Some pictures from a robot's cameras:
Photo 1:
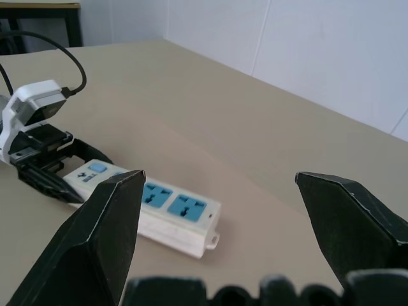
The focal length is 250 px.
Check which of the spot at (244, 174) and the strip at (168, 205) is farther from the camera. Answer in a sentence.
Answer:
That would be the spot at (244, 174).
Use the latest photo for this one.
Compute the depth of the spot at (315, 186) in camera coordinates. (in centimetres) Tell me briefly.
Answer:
Roughly 9.0 cm.
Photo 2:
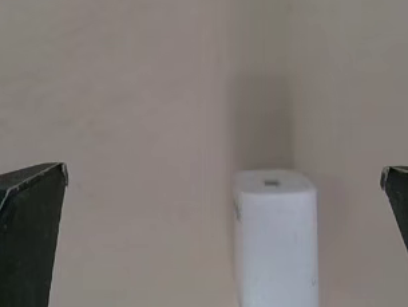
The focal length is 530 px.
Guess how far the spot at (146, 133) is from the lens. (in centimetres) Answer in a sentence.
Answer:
It's roughly 18.9 cm from the lens.
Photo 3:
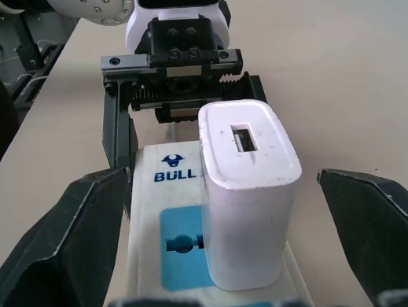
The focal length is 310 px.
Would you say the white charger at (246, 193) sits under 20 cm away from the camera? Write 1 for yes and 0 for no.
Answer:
1
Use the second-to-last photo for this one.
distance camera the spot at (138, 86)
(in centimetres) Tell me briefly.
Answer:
18.7 cm from the camera.
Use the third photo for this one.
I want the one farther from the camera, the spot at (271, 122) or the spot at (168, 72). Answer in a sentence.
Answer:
It would be the spot at (168, 72).
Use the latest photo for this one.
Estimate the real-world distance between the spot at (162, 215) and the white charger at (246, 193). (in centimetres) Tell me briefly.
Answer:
roughly 4.9 cm
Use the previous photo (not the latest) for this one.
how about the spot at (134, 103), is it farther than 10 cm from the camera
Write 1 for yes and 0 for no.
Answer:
1
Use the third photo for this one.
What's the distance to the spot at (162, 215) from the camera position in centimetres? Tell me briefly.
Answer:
Depth: 12.0 cm.
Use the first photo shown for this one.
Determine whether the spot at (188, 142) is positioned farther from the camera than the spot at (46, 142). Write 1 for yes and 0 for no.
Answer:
1
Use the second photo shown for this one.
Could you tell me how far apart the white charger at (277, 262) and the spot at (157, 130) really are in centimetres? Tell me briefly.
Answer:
6.2 cm or so.
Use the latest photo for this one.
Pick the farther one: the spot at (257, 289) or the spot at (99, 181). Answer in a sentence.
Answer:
It's the spot at (257, 289).
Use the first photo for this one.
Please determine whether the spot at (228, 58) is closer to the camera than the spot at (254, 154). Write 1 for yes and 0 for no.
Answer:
0
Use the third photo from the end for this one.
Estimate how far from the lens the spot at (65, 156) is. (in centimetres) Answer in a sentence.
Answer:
It's about 32.5 cm away.
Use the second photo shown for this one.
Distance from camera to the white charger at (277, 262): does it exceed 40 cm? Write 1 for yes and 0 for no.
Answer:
0
